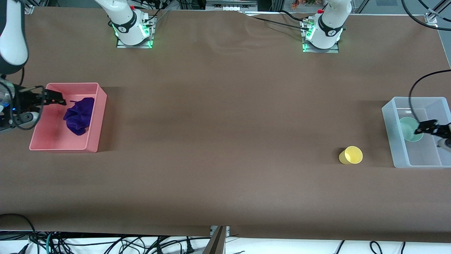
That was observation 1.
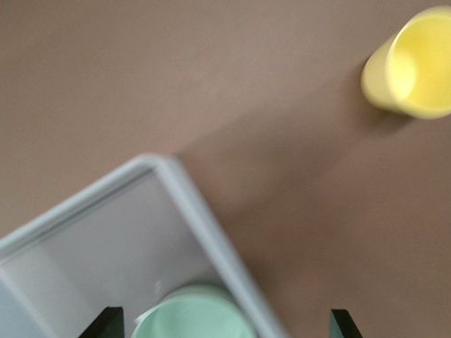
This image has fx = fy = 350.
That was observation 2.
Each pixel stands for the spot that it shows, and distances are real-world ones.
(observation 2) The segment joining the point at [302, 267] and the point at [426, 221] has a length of 14.1 cm.
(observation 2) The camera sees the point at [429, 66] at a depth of 31.7 cm.
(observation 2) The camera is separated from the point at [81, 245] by 36.0 cm.
